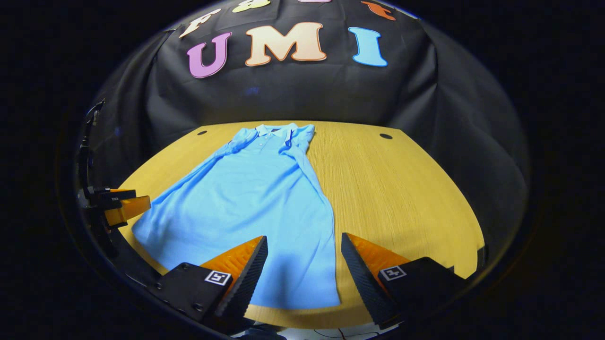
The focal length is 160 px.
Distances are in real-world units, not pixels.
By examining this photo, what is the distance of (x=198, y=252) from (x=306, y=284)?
0.572ft

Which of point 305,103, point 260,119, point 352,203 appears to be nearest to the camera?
point 352,203

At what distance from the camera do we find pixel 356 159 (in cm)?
38.2

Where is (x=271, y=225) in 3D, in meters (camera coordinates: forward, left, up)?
(0.226, 0.050, -0.093)

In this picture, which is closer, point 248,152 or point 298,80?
point 248,152

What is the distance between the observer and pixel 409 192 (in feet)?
0.893

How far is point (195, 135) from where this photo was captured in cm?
58.9

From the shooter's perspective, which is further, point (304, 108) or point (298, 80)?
point (304, 108)

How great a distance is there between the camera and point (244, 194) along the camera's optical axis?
27.8 cm

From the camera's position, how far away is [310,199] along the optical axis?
27.1 cm

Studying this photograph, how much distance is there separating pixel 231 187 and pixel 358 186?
26.5 centimetres

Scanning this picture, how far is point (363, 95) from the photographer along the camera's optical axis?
21.91 inches

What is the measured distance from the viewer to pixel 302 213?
24.5 cm

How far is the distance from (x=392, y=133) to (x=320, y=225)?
585 millimetres

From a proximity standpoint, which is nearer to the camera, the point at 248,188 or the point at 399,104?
the point at 248,188

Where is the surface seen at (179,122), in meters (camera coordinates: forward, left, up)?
(0.567, 0.670, 0.316)

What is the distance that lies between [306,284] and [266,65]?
779mm

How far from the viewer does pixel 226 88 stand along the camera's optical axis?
54.4 centimetres

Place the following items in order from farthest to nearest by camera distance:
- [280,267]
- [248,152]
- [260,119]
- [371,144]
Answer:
1. [260,119]
2. [371,144]
3. [248,152]
4. [280,267]

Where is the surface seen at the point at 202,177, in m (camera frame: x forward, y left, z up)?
(0.320, 0.252, -0.011)

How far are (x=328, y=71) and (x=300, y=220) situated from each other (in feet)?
2.093

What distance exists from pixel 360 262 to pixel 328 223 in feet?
0.459

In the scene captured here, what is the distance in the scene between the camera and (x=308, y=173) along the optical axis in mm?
319
